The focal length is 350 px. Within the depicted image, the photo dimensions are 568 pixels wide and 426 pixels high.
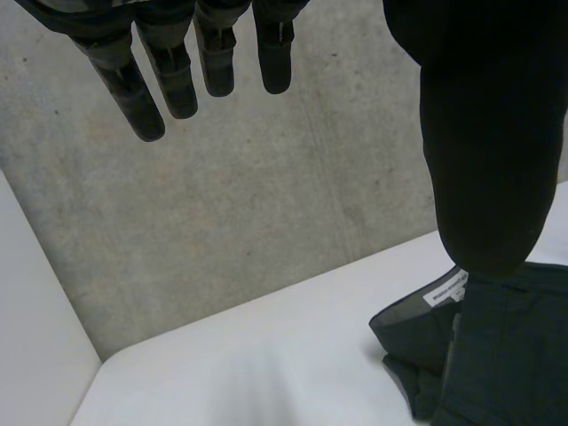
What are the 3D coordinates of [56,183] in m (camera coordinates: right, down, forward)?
(-0.412, -0.059, 0.623)

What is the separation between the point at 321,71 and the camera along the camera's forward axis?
2.244 feet

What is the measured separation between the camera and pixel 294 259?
75.5 cm

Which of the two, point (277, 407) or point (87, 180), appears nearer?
point (277, 407)

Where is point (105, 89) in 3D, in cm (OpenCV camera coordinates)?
(-31.7, -22.4, 61.0)

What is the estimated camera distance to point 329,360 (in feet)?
1.618

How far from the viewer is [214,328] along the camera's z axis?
2.196 ft

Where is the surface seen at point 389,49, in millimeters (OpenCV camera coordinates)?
(211, -338, 701)

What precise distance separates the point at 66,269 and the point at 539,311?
2.400 feet

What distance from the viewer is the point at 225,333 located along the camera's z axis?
0.643m

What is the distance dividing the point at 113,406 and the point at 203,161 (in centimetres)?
43.8

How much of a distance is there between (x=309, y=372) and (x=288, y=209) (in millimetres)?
339

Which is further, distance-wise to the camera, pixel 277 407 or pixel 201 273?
pixel 201 273

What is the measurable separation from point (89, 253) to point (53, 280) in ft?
0.249

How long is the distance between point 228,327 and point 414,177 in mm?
505

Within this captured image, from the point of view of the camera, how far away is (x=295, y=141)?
0.702 meters

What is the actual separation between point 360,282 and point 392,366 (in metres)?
0.255

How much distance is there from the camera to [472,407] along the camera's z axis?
31.0cm

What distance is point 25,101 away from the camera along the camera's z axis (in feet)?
1.921

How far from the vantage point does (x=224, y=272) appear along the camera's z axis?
727 millimetres
